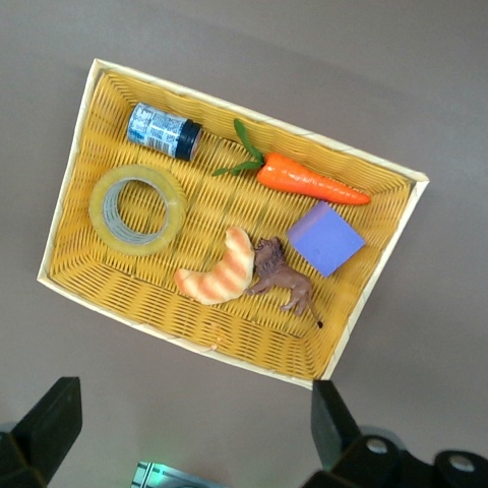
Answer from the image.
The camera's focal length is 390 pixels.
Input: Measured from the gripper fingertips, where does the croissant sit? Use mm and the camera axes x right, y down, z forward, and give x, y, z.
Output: (9, -11, 332)
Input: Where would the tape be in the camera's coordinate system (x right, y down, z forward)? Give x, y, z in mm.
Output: (-130, -9, 484)
